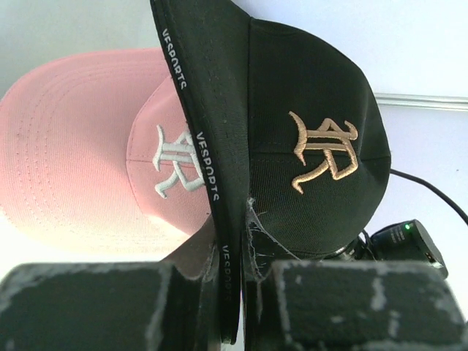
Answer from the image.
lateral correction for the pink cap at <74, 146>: Left.
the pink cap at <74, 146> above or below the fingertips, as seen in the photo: Above.
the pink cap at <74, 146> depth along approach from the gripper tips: 1.1 in.
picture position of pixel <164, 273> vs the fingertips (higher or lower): Lower.
